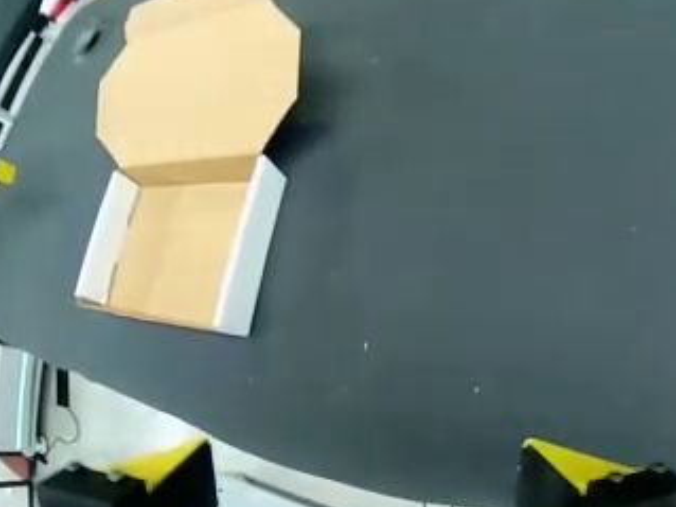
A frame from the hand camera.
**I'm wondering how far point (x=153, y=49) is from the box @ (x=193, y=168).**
5.5in.

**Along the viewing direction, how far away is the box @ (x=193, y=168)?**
15.5in.

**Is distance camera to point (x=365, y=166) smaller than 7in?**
No.

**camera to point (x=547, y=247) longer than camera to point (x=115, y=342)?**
No.

